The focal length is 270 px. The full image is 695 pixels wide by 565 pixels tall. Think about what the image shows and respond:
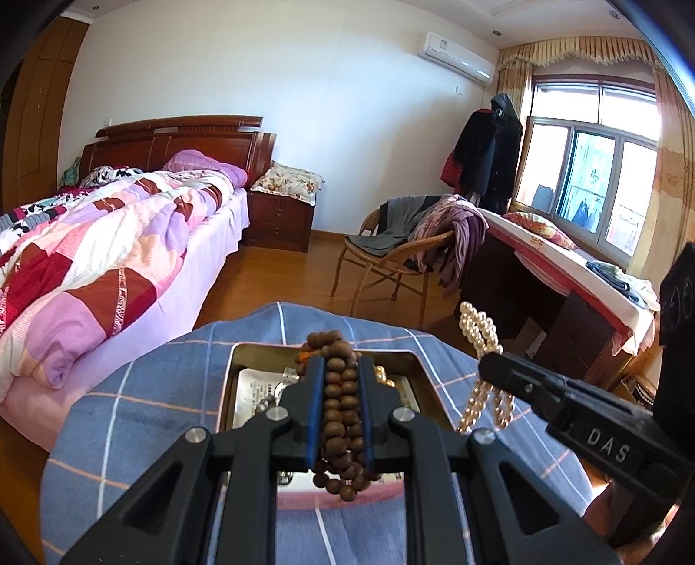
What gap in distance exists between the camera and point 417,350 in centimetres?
34.7

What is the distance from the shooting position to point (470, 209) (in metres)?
1.039

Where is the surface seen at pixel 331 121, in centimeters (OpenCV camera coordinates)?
(-6.9, -148.5, 191.6)

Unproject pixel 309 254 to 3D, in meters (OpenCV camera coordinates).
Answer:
(-0.237, -0.330, 2.091)

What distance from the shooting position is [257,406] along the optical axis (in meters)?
0.221

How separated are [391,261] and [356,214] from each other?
1.389m

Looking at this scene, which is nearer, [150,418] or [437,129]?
[150,418]

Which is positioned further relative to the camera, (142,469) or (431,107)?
(431,107)

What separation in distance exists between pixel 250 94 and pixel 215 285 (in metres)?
1.658

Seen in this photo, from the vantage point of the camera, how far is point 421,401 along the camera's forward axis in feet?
0.842

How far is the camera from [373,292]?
1727 millimetres

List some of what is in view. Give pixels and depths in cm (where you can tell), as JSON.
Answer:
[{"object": "bed", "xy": [108, 243]}, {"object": "tin", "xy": [243, 347], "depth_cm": 24.6}]

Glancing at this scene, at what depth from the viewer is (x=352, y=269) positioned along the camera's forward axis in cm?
199.0

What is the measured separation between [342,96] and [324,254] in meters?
1.418

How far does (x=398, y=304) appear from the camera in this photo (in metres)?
1.657

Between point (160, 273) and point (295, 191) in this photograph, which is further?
point (295, 191)

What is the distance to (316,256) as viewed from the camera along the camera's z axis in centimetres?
208.0

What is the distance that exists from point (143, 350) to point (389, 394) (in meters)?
0.649
